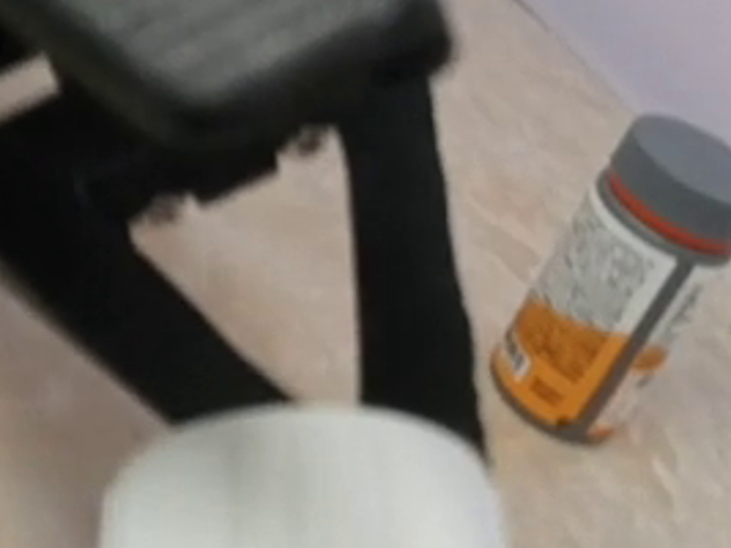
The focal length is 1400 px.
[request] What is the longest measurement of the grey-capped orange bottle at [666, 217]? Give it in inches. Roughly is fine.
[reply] Approximately 5 inches
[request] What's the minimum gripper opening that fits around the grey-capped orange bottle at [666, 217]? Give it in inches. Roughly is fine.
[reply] Approximately 2 inches
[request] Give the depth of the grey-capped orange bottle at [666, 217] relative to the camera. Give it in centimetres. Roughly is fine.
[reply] Approximately 43 centimetres
